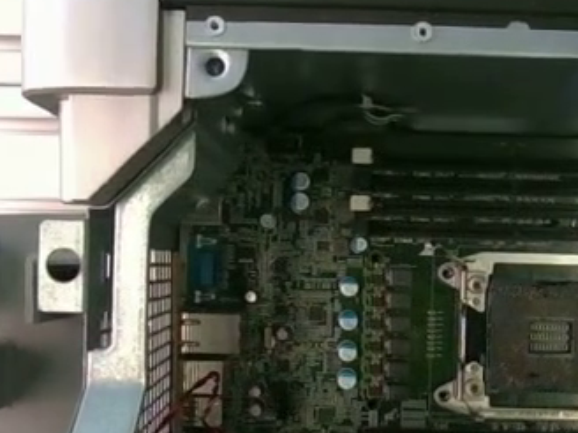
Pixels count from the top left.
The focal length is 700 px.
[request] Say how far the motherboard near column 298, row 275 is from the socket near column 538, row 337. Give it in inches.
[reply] 4.4 in
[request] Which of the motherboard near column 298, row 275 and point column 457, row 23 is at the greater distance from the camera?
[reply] the motherboard near column 298, row 275
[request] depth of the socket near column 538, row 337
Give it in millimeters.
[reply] 307 mm
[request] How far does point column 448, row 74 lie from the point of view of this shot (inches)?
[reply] 8.0 in
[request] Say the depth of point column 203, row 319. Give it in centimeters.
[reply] 28.9 cm
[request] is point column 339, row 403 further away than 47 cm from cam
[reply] no
